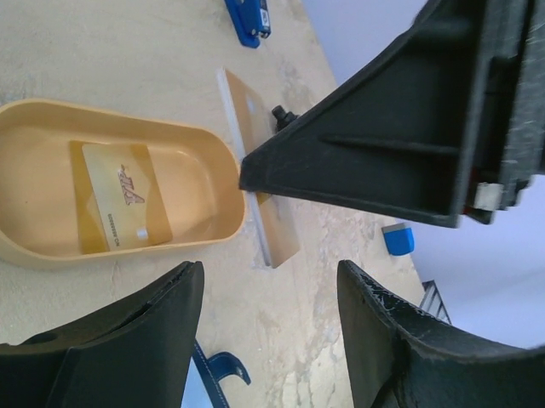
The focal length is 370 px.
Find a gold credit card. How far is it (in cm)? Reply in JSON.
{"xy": [123, 223], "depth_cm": 27.8}
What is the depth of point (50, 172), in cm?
25.2
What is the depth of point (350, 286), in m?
0.118
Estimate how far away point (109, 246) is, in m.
0.264
